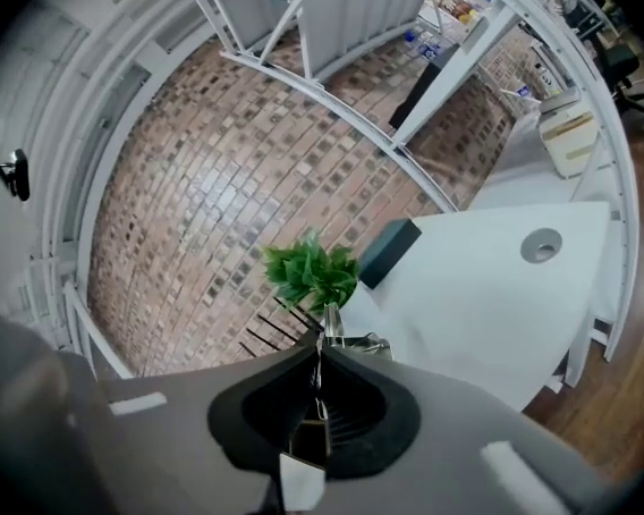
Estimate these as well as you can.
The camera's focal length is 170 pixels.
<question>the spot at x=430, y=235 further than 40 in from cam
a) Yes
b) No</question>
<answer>b</answer>
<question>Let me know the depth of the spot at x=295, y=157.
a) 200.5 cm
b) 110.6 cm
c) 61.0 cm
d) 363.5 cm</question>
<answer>c</answer>
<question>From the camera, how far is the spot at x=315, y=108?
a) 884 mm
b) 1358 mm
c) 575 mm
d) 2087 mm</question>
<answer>c</answer>
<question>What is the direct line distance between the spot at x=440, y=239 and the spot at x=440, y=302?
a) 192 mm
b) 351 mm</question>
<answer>a</answer>
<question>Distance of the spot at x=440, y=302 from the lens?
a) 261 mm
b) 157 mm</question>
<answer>a</answer>
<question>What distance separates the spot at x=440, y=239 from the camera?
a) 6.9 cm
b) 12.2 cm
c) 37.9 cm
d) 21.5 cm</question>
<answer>c</answer>
